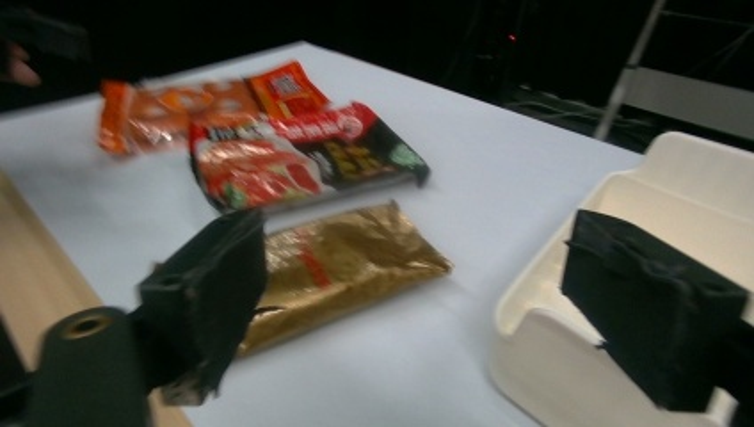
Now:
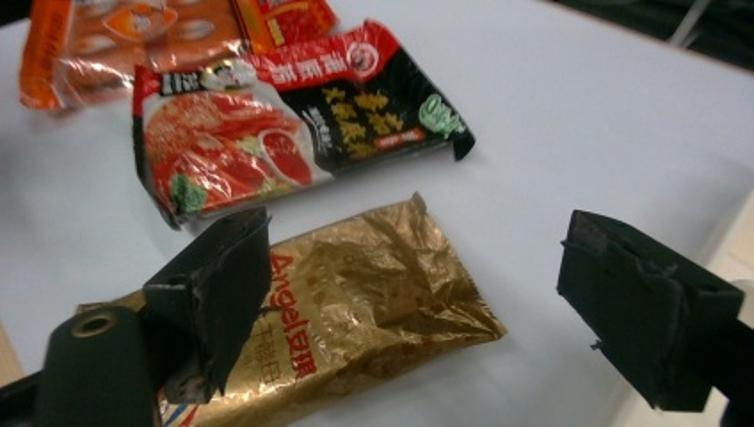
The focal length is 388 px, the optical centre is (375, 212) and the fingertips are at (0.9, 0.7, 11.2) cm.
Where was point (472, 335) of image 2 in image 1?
[431, 271]
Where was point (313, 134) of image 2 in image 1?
[319, 166]
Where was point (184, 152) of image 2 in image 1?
[229, 172]
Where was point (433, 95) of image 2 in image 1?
[400, 144]
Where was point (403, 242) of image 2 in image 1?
[384, 228]
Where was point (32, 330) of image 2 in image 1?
[114, 277]
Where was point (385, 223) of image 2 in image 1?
[372, 216]
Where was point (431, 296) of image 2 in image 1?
[403, 254]
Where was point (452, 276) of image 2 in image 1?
[418, 246]
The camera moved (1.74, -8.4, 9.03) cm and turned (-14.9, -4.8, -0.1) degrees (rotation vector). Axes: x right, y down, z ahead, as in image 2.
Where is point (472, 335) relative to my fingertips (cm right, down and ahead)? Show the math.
In image 1: (431, 271)
Lens distortion: small
Corrected for the turn = (431, 271) rotated by (14.9, 4.8, 0.1) degrees = (464, 170)
Shift in y = 170 - 335 = -165 px
Pixels from centre = 170 - 212 = -42 px
Depth = (focal length * move down - pixels from centre * move ahead) / shift = (388 * (-8.4) - (-42) * 9.03) / (-165) = (-3259.2 - (-379.26)) / (-165) = -2879.94 / (-165) = 17.5 cm
Right of the camera = (x - centre x) * depth / focal length = (472 - 375) * 17.5 / 388 = 4.4 cm
Down from the camera = (y - centre y) * depth / focal length = (335 - 212) * 17.5 / 388 = 5.5 cm
Offset = (right, down, depth) - fingertips = (4.4, 5.5, 17.5) - (0.9, 0.7, 11.2) = (3.5, 4.8, 6.3) cm
Would closing now pinch that exact spot? no
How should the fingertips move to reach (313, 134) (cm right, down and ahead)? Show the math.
In image 1: (319, 166)
Lens distortion: small
Corrected for the turn = (319, 166) rotated by (14.9, 4.8, 0.1) degrees = (350, 59)
Shift in y = 59 - 134 = -75 px
Pixels from centre = 59 - 212 = -153 px
Depth = (focal length * move down - pixels from centre * move ahead) / shift = (388 * (-8.4) - (-153) * 9.03) / (-75) = (-3259.2 - (-1381.59)) / (-75) = -1877.61 / (-75) = 25.0 cm
Right of the camera = (x - centre x) * depth / focal length = (313 - 375) * 25.0 / 388 = -4.0 cm
Down from the camera = (y - centre y) * depth / focal length = (134 - 212) * 25.0 / 388 = -5.0 cm
Offset = (right, down, depth) - fingertips = (-4.0, -5.0, 25.0) - (0.9, 0.7, 11.2) = (-4.9, -5.7, 13.8) cm
Would closing now pinch that exact spot? no
